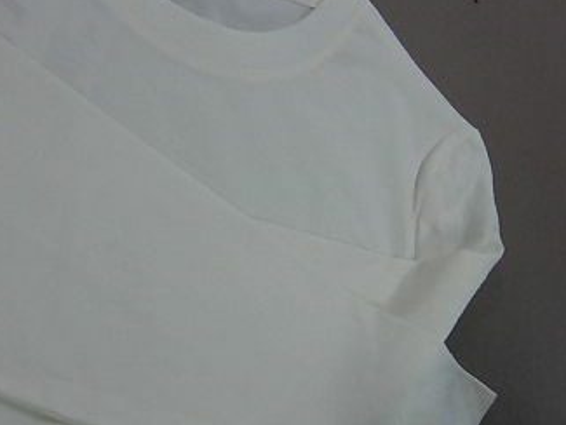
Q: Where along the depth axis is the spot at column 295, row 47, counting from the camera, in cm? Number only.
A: 46.5
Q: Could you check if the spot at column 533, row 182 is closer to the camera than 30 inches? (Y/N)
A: Y
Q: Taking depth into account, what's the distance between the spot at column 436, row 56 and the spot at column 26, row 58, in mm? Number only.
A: 266
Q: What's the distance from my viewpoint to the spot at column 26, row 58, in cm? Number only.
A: 37.5
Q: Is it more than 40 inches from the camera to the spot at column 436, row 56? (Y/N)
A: N
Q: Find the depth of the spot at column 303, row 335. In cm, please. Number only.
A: 43.5
